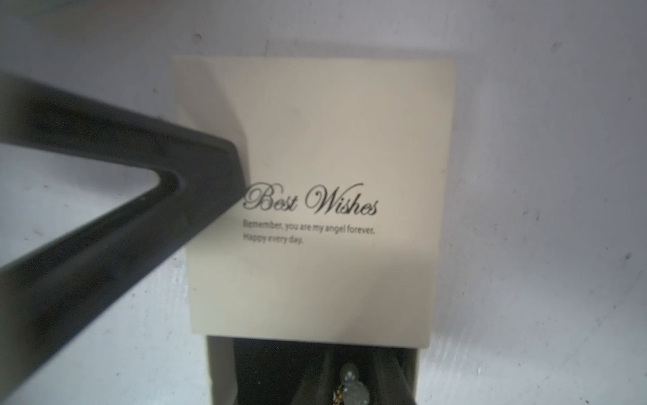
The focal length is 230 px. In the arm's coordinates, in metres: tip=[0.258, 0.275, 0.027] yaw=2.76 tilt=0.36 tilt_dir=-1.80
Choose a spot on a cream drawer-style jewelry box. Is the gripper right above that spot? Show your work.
Cream drawer-style jewelry box: pixel (314, 140)
Spot straight below the gripper: (340, 318)
Offset right in the picture ≈ -0.008 m
Offset up in the picture ≈ 0.072 m
Picture right, in the arm's axes = (cos(yaw), sin(yaw)) = (cos(2.76), sin(2.76)) = (-0.928, 0.372)
Picture up, in the arm's axes = (-sin(yaw), cos(yaw)) = (-0.372, -0.928)
Move = offset right · picture right + offset up · picture up = -0.008 · (-0.928, 0.372) + 0.072 · (-0.372, -0.928) = (-0.019, -0.070) m
Goal = tip + move = (0.258, 0.275) + (-0.019, -0.070) = (0.239, 0.205) m
Distance to move = √((-0.019)² + (-0.070)²) = 0.073 m
Lined up (within 0.02 m)? 0.073 ≥ 0.02, so no
